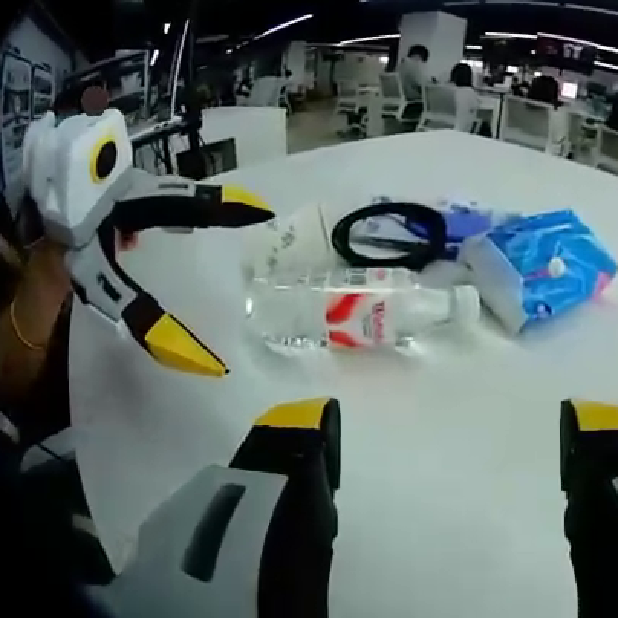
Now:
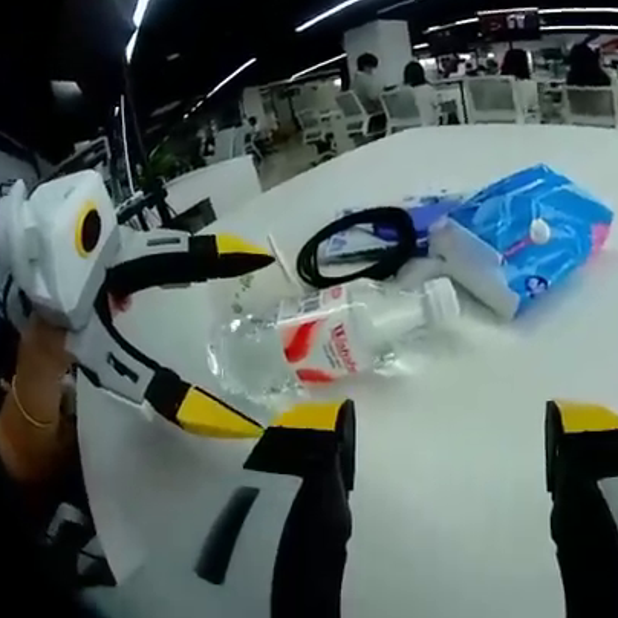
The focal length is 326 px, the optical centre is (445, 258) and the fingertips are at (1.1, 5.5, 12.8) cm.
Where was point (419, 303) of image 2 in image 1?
[448, 301]
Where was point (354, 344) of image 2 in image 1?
[387, 321]
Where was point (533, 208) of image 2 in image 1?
[556, 247]
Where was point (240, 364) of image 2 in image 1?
[273, 313]
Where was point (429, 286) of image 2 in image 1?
[459, 290]
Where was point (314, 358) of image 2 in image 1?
[350, 325]
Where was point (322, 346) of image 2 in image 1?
[361, 316]
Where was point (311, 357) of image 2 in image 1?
[348, 323]
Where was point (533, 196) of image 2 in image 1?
[558, 237]
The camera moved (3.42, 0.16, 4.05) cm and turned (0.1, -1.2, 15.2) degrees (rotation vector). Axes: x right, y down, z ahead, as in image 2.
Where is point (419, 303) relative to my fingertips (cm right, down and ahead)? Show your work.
Match in image 1: (448, 301)
Lens distortion: small
Without the rotation = (448, 301) rotated by (-0.1, 1.2, -15.2) degrees = (466, 298)
Shift in x = 466 - 419 = 47 px
Pixels from centre = 466 - 445 = 21 px
Depth = (focal length * move right - pixels from centre * move ahead) / shift = (326 * 3.42 - 21 * 4.05) / 47 = (1114.92 - 85.05) / 47 = 1029.87 / 47 = 21.9 cm
Right of the camera = (x - centre x) * depth / focal length = (419 - 445) * 21.9 / 326 = -1.7 cm
Down from the camera = (y - centre y) * depth / focal length = (303 - 258) * 21.9 / 326 = 3.0 cm
Offset = (right, down, depth) - fingertips = (-1.7, 3.0, 21.9) - (1.1, 5.5, 12.8) = (-2.8, -2.5, 9.1) cm
Between the fingers? no
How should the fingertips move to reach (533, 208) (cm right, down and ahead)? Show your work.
Match in image 1: (556, 247)
Lens distortion: too large to triangulate
Depth by eye ~ 23.4 cm
Right of the camera ~ 6.5 cm
Down from the camera ~ -3.7 cm
Offset = (right, down, depth) - fingertips = (6.5, -3.7, 23.4) - (1.1, 5.5, 12.8) = (5.4, -9.2, 10.6) cm
Between the fingers? no
